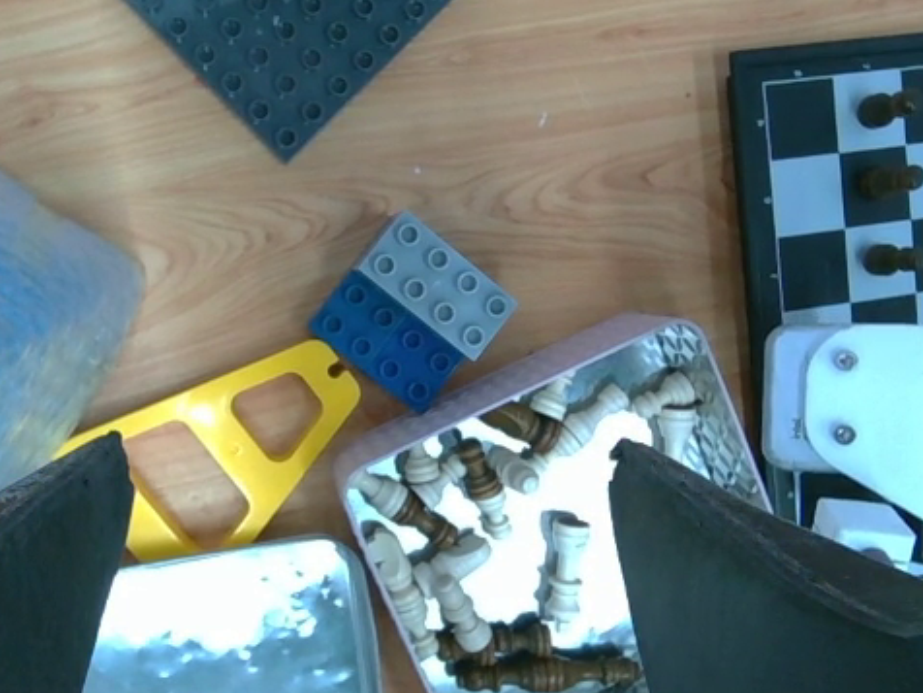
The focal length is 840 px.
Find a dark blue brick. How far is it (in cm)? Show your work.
Position in the image: (388, 334)
Edge pixels: (330, 299), (441, 387)
Size in pixels = sqrt((441 - 330)^2 + (387 - 299)^2) = 142 px
True size ≈ 6.3 cm
Distance = focal length * true size / size in pixels = 840 * 6.3 / 142 = 37.3 cm
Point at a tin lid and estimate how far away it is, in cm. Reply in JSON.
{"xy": [220, 680], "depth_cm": 38.2}
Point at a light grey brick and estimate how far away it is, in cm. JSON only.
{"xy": [435, 280], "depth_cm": 35.2}
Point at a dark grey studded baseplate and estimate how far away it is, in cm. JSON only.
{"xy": [317, 22], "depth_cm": 36.6}
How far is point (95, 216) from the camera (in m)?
0.367
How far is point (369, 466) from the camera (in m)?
0.356
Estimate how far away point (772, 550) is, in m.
0.096
